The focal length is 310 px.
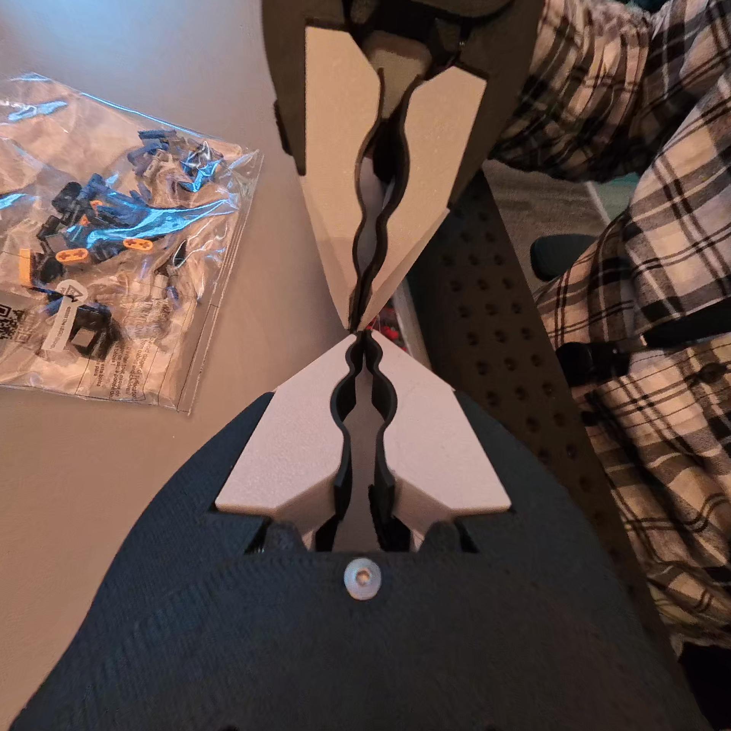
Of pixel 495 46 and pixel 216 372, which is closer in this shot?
pixel 495 46

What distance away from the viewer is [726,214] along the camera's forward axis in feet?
0.58

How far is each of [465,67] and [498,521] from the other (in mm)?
140

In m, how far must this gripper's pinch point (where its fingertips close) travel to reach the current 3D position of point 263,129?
0.22

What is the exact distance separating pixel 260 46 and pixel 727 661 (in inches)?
29.31

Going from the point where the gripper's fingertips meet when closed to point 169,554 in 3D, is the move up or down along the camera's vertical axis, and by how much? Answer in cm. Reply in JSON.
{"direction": "down", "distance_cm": 5.0}

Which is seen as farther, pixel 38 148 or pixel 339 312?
pixel 38 148

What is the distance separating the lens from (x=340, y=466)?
72mm

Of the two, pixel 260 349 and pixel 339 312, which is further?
pixel 260 349

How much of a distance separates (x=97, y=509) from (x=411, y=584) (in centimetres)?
17.3

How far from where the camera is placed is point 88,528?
0.477 feet

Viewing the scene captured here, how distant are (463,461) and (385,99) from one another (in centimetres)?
14.2

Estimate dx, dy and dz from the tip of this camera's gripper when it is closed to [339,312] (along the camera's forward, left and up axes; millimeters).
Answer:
(-10, 12, 9)

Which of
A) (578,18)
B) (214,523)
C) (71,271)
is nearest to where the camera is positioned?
(214,523)

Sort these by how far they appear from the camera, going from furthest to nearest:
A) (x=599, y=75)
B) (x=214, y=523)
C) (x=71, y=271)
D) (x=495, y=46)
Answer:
(x=599, y=75) > (x=71, y=271) > (x=495, y=46) > (x=214, y=523)

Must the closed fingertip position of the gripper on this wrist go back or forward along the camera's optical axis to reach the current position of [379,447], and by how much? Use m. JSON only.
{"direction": "back", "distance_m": 0.074}

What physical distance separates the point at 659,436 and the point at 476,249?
0.548ft

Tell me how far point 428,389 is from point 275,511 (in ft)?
0.18

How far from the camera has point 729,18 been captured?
0.664 feet

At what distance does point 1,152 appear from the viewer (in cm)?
19.0

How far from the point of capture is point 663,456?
17.1 cm

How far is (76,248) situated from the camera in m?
0.18

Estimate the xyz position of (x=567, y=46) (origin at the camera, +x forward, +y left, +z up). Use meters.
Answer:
(0.223, -0.147, 0.232)

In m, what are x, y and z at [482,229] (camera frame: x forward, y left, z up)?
(0.250, -0.095, 0.111)

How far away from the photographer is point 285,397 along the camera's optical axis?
93mm

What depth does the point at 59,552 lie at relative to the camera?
140 mm

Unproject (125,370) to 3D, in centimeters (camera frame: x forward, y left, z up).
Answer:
(16.8, 13.2, -0.3)
